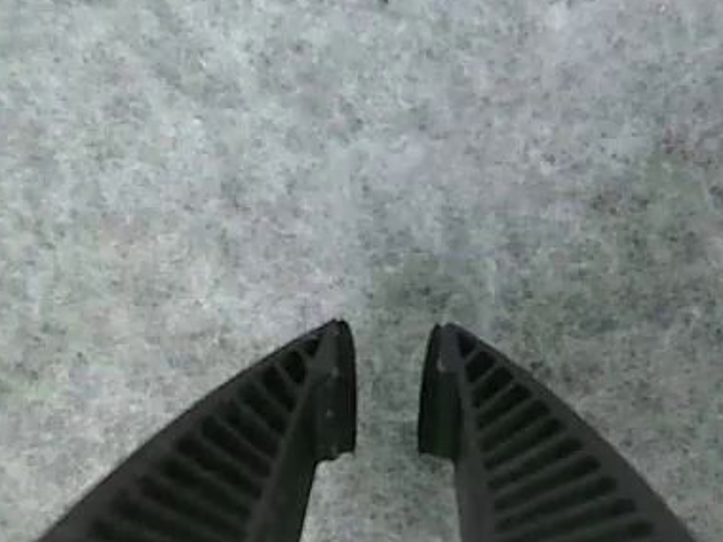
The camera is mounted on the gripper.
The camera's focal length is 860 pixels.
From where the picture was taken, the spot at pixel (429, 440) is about 0.12 meters away.
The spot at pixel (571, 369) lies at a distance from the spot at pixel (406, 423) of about 0.03 meters.
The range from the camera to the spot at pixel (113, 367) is 0.14 meters.
